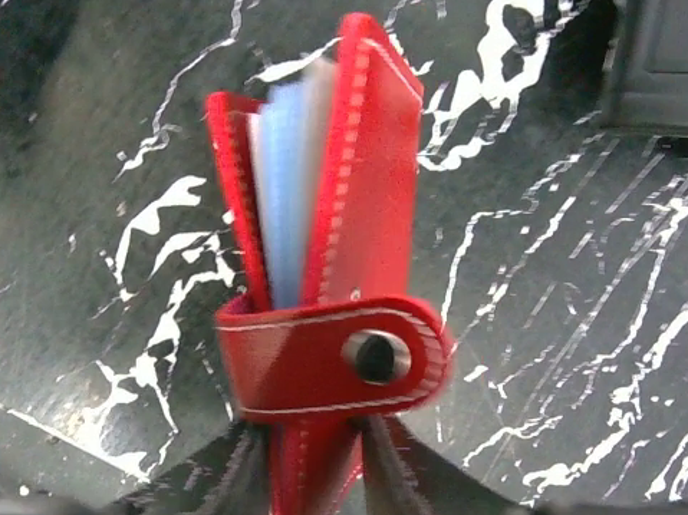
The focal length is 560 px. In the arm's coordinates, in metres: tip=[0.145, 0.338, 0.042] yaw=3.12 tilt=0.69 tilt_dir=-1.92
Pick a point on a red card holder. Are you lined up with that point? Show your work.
Red card holder: pixel (371, 175)
Where the gripper would land if it went straight down: (319, 412)
Error right in the image ~ 0.004 m
Error up in the image ~ 0.059 m
Image right, in the arm's axes = (cos(yaw), sin(yaw)) = (cos(3.12), sin(3.12)) = (-1.000, 0.022)
Image up, in the arm's axes = (-sin(yaw), cos(yaw)) = (-0.022, -1.000)
Move = error right * image right + error up * image up = 0.004 * (-1.000, 0.022) + 0.059 * (-0.022, -1.000) = (-0.005, -0.059) m
New position = tip + move = (0.145, 0.338) + (-0.005, -0.059) = (0.140, 0.279) m
Distance to move = sqrt((-0.005)**2 + (-0.059)**2) = 0.059 m
Lined up (within 0.02 m)? 0.059 >= 0.02, so no
